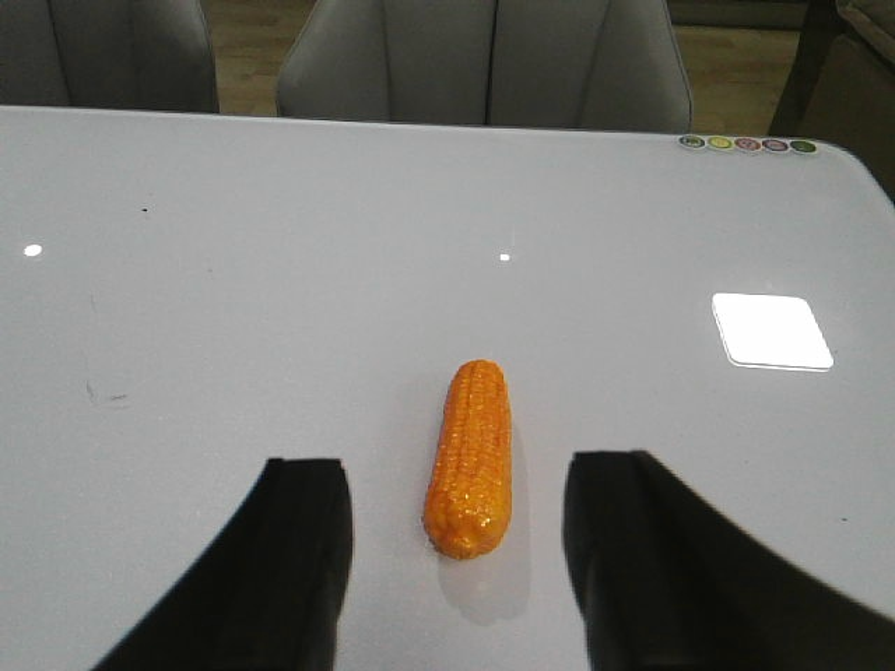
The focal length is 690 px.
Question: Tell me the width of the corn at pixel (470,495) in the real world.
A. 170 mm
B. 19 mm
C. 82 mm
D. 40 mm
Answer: D.

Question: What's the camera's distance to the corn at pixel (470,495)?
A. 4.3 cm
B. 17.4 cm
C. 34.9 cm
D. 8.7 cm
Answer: C.

